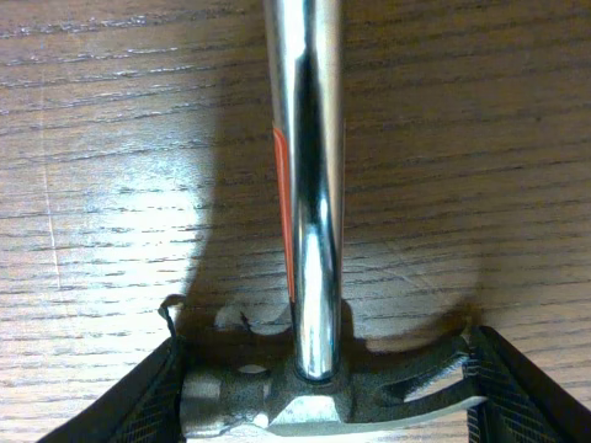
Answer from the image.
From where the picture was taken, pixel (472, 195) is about 7.8 centimeters away.
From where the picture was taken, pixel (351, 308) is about 9.1 centimeters away.
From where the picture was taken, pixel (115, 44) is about 7.2 centimeters away.
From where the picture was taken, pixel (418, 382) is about 9.0 centimeters away.
